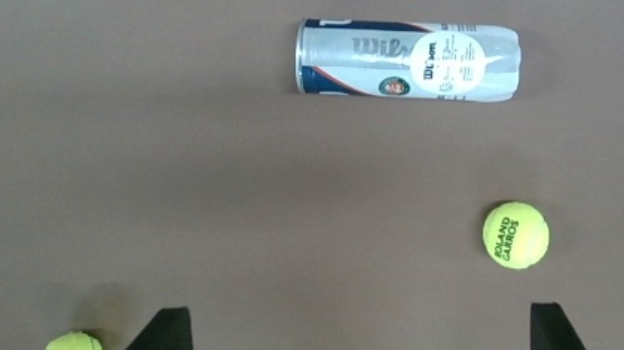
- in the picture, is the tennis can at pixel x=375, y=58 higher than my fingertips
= yes
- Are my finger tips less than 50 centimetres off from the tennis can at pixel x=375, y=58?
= yes
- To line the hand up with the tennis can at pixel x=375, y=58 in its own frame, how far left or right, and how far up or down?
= 0.9 centimetres to the left / 5.9 centimetres up
